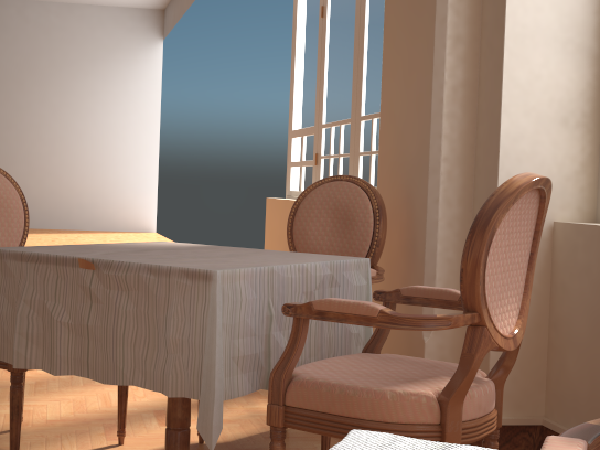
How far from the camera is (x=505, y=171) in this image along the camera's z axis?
126 inches

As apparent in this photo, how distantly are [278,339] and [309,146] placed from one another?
452 centimetres

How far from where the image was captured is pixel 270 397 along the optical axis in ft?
7.65

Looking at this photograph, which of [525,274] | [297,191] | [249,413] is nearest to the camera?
[525,274]

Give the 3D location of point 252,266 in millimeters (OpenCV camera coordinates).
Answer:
(-119, 101, 2403)

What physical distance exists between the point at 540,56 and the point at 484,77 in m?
0.19

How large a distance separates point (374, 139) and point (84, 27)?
495 inches

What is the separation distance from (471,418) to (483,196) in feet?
3.86

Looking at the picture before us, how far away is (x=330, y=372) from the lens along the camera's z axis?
239 centimetres

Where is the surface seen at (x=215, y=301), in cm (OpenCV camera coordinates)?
(-19, 17, 223)

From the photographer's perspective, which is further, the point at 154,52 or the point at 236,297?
the point at 154,52

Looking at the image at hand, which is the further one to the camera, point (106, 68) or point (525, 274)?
point (106, 68)

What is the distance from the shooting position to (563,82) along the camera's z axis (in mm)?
3243

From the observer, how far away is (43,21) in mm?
16813

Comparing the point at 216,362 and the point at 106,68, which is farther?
the point at 106,68

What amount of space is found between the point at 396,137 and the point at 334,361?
53.5 inches

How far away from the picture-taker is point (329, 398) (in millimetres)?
2259

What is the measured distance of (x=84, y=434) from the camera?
3.34 metres

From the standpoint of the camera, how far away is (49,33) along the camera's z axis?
16846mm

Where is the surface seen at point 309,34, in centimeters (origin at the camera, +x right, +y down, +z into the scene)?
(6, -136, 700)

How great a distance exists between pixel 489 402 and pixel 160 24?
15.8 m

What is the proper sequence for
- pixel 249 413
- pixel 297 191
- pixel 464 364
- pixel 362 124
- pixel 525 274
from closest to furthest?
pixel 464 364, pixel 525 274, pixel 249 413, pixel 362 124, pixel 297 191

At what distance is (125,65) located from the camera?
17194 mm
